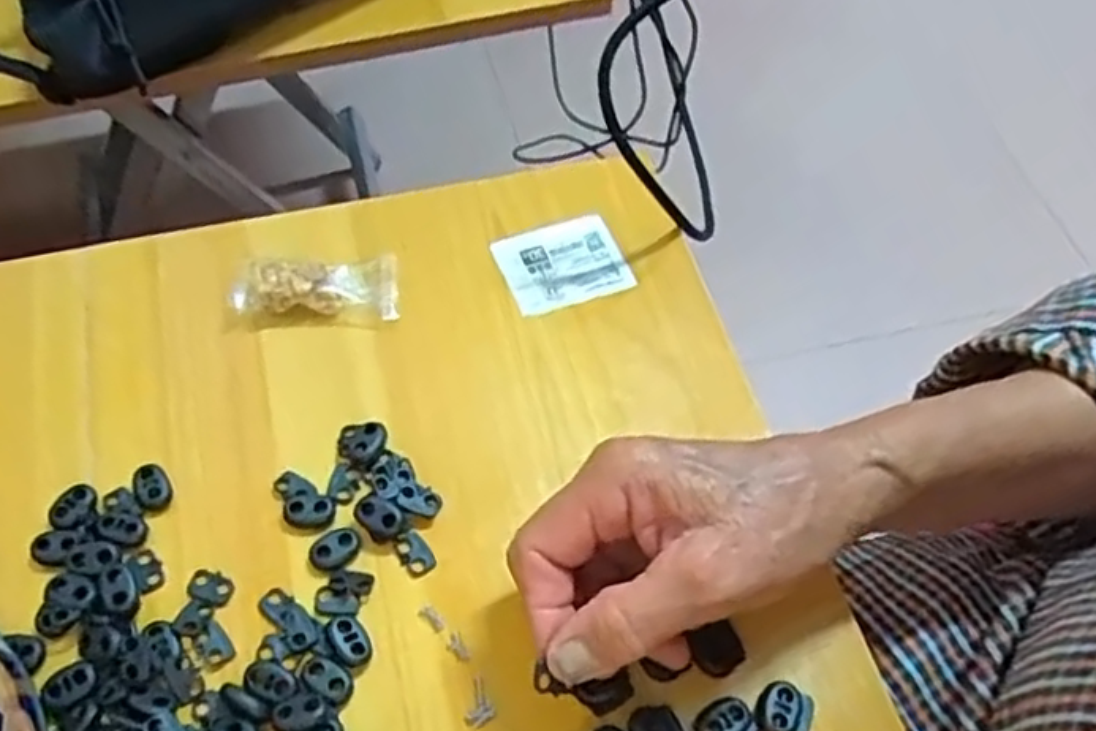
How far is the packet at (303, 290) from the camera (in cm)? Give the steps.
Edges: (231, 292), (399, 289)
True size ≈ 8.1 cm
Apparent size = √((399 - 231)² + (292 - 289)²) = 168 px
Focal length ≈ 910 px
Depth = focal length · true size / apparent size = 910 · 8.1 / 168 = 43.9 cm
